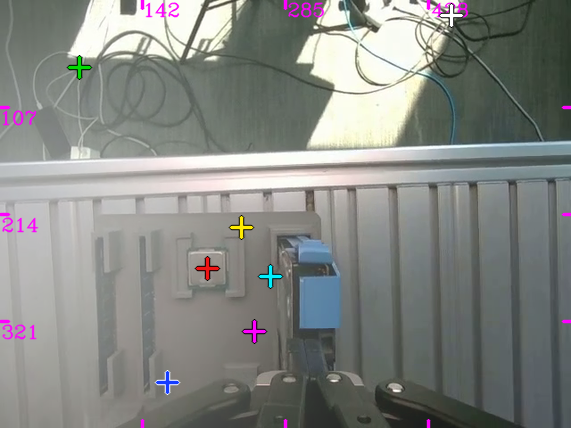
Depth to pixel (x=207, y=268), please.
Somewhere near 312 mm.
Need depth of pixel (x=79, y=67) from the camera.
The camera is 1146 mm from pixel (x=79, y=67).
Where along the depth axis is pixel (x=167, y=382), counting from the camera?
It's about 327 mm away.
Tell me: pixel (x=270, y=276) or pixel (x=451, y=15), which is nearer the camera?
That would be pixel (x=270, y=276).
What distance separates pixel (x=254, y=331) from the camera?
Depth: 327 mm.
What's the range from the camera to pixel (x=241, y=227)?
324 mm from the camera.
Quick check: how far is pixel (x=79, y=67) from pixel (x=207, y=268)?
Approximately 1165 mm.
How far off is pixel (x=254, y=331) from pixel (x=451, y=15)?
~1304 mm
